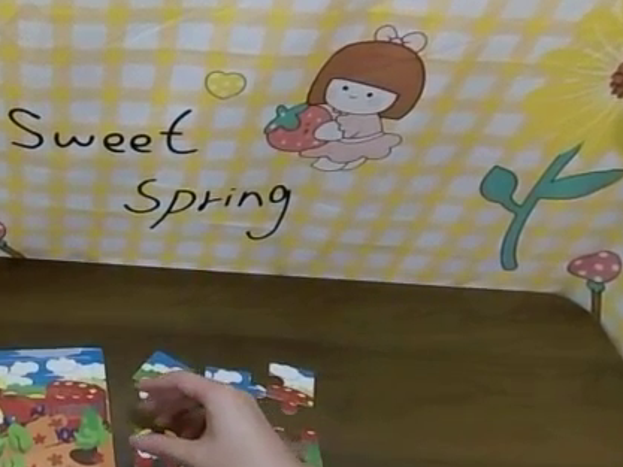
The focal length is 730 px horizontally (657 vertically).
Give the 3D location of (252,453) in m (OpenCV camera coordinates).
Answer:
(-0.041, 0.165, 0.509)

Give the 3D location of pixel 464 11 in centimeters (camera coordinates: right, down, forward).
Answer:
(10.8, -18.3, 58.0)

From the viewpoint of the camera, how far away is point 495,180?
73.6cm

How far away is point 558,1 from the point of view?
1.927ft

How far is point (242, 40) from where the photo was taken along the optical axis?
552mm

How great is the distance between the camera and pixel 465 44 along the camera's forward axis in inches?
23.81

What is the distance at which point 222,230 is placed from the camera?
73.6 centimetres

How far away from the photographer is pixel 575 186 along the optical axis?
2.519ft

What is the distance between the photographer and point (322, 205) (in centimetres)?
72.8

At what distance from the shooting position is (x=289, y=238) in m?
0.762

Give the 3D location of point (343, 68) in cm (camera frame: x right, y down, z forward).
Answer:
(2.4, -14.7, 60.6)

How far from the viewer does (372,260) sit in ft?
2.644
